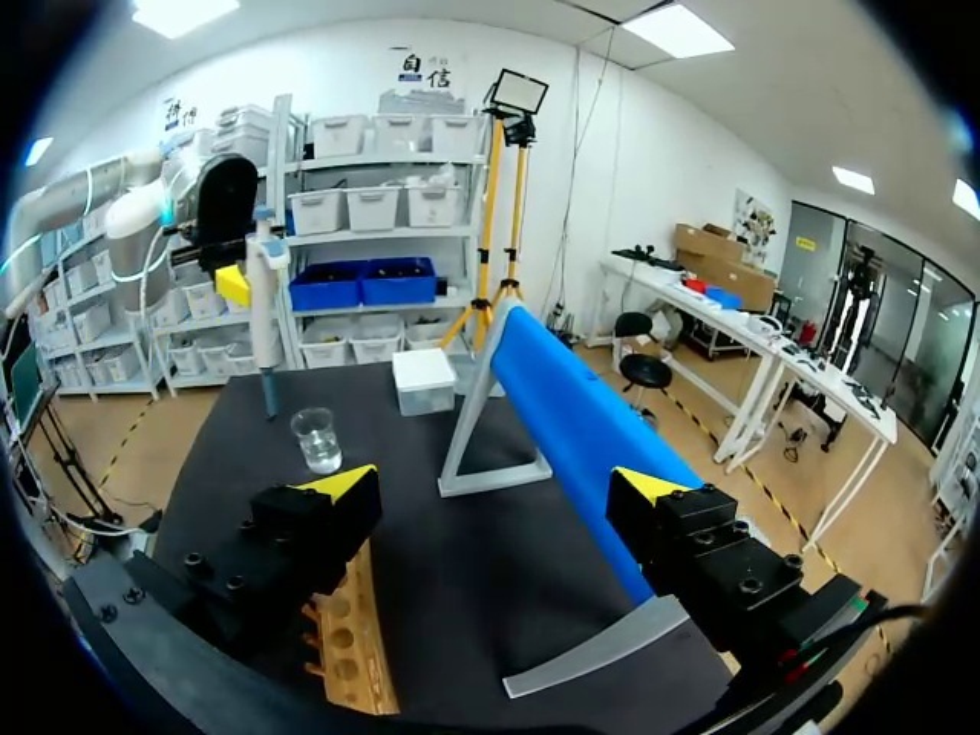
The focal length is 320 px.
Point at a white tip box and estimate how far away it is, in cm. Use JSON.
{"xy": [423, 382], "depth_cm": 55.0}
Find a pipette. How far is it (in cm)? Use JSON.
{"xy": [268, 314], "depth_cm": 21.6}
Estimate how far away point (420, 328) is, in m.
2.073
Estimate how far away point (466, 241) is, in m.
2.183
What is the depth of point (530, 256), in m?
2.455
